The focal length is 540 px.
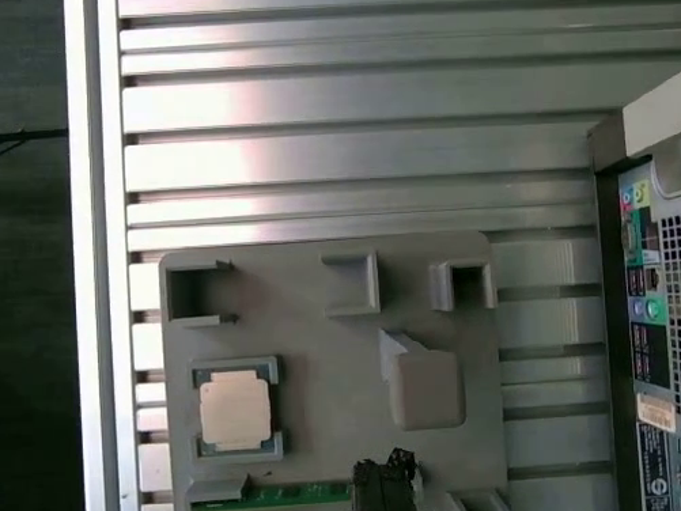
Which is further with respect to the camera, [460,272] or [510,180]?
[510,180]

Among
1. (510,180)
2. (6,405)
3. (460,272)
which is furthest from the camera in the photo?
(6,405)

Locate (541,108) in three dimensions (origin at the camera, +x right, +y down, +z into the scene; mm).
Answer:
(137, -100, 366)

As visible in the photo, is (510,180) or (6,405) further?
(6,405)

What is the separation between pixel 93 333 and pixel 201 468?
115 mm

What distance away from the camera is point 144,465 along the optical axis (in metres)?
0.353

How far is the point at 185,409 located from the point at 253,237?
4.77 inches

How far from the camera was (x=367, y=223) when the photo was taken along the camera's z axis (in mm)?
363

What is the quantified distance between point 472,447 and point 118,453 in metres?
0.234

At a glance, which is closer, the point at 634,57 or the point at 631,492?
the point at 631,492

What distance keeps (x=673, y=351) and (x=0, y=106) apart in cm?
140.0

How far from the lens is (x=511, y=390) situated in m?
0.356

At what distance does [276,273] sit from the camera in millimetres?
355

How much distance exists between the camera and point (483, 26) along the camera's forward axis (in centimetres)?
37.0

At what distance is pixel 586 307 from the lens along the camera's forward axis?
359mm

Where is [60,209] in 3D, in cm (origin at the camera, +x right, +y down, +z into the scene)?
(-62.8, -10.2, 121.0)

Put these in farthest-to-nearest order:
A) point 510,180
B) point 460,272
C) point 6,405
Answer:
point 6,405
point 510,180
point 460,272

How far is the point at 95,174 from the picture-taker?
366mm

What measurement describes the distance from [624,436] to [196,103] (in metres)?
0.356

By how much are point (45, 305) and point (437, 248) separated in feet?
3.647

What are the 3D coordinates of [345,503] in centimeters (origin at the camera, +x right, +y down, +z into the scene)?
(0.3, 15.9, 34.0)

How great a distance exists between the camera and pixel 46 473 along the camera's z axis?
116.3 cm

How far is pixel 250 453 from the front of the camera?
33.5 cm
